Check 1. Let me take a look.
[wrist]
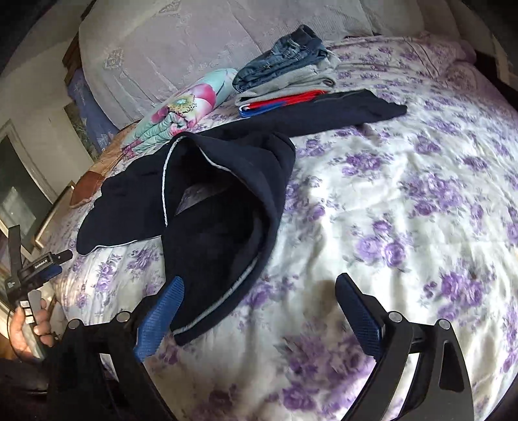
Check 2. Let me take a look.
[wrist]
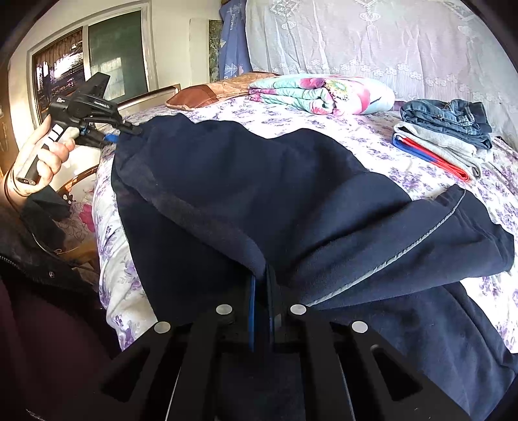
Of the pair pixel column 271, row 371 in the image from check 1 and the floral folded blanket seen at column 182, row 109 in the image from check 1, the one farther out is the floral folded blanket seen at column 182, row 109 in the image from check 1.
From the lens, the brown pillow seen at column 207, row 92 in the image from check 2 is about 66.4 cm away.
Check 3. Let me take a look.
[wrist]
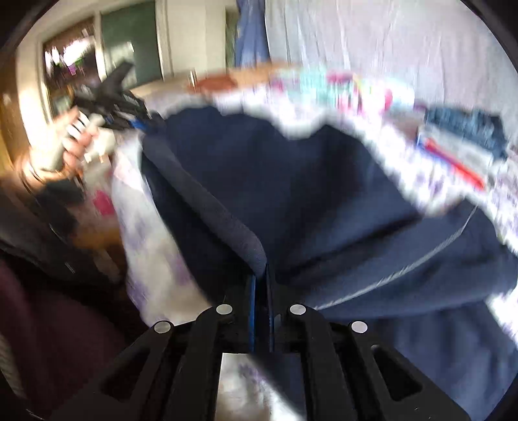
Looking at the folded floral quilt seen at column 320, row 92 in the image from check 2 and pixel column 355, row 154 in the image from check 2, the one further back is the folded floral quilt seen at column 320, row 92 in the image from check 2.
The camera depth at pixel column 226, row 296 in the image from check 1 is 12.1 cm.
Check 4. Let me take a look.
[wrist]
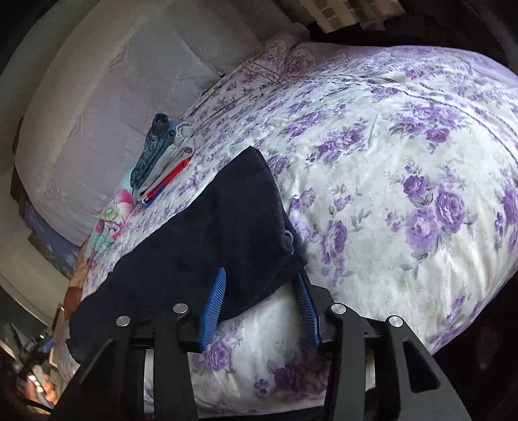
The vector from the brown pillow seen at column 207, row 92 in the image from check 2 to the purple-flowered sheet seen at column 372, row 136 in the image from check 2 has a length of 63.5 cm.
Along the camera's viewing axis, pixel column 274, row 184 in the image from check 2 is 19.3 cm out.
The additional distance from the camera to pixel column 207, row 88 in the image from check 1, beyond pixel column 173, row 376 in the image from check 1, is 46.6 cm.
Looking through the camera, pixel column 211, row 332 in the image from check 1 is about 12.1 cm away.
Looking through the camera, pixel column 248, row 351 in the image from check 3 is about 6.3 cm away.
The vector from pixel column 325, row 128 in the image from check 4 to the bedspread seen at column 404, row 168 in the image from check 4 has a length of 11.2 cm.
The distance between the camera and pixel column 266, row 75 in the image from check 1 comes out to 38.5 cm.
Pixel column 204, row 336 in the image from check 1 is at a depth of 12.0 cm.
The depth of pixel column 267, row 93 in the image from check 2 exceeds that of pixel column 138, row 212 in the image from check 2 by 46.0 cm.
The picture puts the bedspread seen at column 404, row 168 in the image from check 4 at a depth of 10.1 cm.
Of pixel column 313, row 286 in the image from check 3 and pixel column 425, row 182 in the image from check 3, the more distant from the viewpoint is pixel column 425, row 182 in the image from check 3.
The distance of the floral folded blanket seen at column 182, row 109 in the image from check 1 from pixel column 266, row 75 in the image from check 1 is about 27.2 cm.
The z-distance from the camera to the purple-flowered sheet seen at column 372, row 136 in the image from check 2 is 37.6 cm.
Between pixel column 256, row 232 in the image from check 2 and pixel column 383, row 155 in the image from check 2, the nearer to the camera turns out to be pixel column 256, row 232 in the image from check 2.
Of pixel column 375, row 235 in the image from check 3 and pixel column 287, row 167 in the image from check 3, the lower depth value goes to pixel column 375, row 235 in the image from check 3.
